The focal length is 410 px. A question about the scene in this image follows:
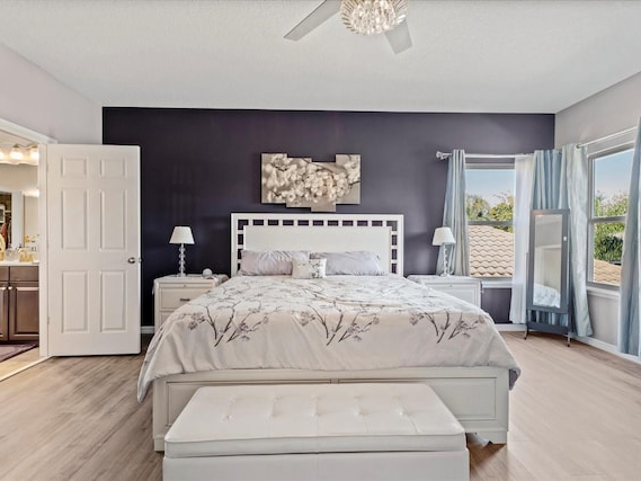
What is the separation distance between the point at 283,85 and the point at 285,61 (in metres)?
0.55

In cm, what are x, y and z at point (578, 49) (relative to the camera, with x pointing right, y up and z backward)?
(211, 157, -334)

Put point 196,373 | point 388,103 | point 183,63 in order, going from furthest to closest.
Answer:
1. point 388,103
2. point 183,63
3. point 196,373

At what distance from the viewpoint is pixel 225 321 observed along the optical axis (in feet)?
7.61

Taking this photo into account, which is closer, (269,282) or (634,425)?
(634,425)

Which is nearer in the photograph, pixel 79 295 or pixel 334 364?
pixel 334 364

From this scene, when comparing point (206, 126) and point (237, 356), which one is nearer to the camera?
point (237, 356)

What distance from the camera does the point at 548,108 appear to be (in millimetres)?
4882

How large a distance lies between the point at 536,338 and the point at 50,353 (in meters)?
5.18

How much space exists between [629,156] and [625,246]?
110 cm

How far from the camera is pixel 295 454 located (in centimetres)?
169

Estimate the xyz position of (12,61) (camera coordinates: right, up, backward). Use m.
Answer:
(-2.61, 1.52, -3.43)

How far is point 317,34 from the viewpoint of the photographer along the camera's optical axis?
3.12 metres

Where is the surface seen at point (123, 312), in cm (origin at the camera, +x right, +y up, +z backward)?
(-197, -72, -405)

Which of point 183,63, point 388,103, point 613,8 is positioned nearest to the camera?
point 613,8

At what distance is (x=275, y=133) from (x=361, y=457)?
398 centimetres

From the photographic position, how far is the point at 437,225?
5.07 m

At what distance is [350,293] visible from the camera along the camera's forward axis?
3.10 meters

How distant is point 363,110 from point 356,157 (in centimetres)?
58

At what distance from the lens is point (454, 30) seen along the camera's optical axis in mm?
3054

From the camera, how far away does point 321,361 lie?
2297 millimetres

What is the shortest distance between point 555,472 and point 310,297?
1680mm

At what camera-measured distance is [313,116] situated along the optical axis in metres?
4.95
